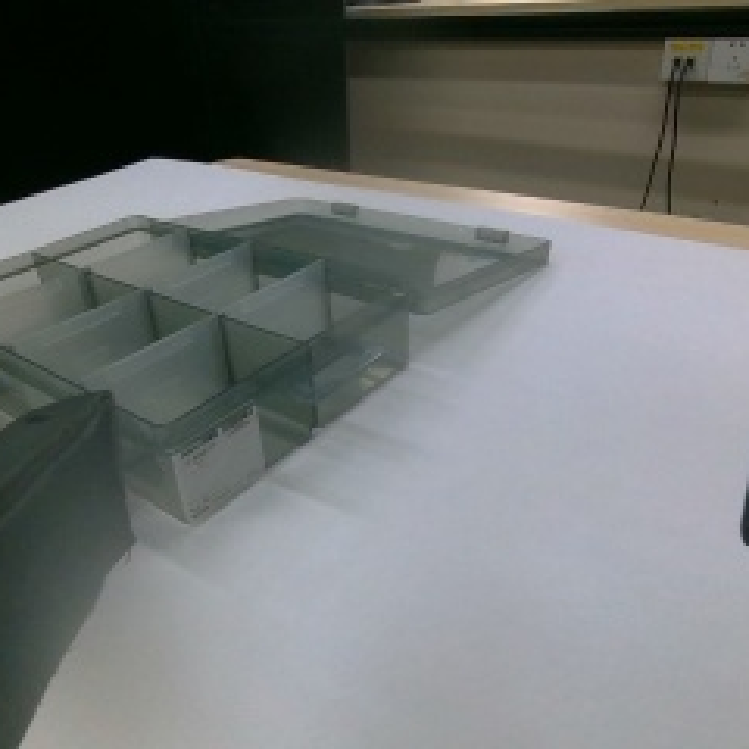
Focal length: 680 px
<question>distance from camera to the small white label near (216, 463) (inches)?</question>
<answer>8.7in.</answer>
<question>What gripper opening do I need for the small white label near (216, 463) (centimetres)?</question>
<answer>3.4cm.</answer>
